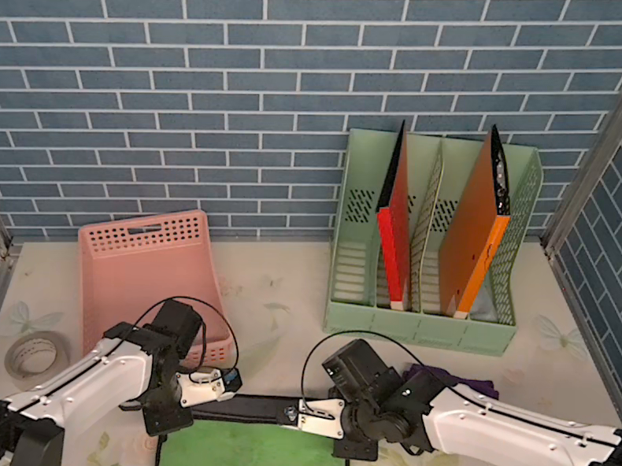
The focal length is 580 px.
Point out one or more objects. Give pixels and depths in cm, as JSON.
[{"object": "orange folder", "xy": [466, 260], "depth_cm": 93.5}]
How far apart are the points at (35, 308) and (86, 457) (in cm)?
35.1
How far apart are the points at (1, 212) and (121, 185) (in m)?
0.259
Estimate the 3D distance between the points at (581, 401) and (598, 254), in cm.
30.6
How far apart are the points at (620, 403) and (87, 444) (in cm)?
93.9
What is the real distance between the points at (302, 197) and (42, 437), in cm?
81.7
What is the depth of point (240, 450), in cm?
92.0
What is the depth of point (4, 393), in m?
0.993
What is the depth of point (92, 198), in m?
1.186
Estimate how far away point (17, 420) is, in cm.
49.8
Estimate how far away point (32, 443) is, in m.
0.468
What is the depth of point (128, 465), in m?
0.921
